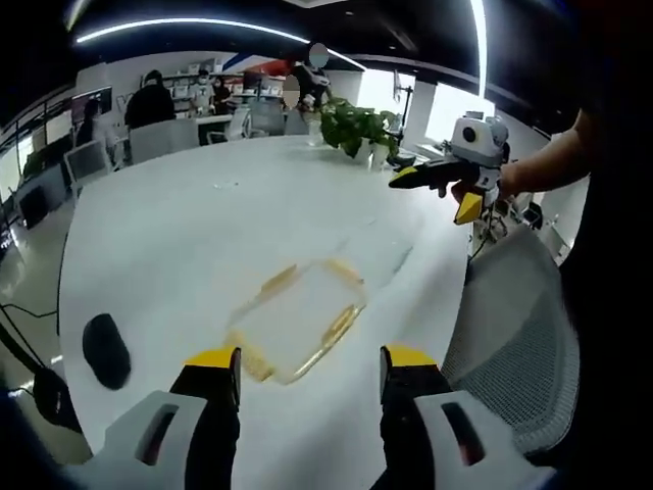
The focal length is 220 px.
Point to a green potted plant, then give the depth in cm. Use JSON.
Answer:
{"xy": [356, 128], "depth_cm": 77.4}

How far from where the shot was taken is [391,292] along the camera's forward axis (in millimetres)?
310

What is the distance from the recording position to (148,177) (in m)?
0.541

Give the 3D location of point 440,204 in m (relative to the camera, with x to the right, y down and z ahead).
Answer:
(0.441, -0.156, 0.696)

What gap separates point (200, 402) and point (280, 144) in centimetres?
116.3

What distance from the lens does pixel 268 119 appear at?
2527 mm

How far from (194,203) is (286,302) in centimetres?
34.0

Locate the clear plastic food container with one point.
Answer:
(298, 317)

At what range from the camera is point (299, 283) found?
297mm

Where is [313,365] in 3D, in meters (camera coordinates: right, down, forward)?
(-0.007, 0.124, 0.203)

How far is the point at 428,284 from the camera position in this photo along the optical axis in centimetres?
33.8

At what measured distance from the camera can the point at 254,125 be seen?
2409 millimetres

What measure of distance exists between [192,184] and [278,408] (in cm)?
57.9

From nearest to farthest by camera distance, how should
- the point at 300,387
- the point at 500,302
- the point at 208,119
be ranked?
the point at 300,387 < the point at 500,302 < the point at 208,119

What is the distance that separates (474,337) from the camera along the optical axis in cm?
25.1

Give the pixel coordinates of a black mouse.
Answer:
(105, 349)

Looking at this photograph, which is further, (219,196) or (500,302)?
(219,196)

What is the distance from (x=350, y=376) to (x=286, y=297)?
0.128 metres

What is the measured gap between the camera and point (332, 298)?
284 mm

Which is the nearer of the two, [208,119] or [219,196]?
[219,196]
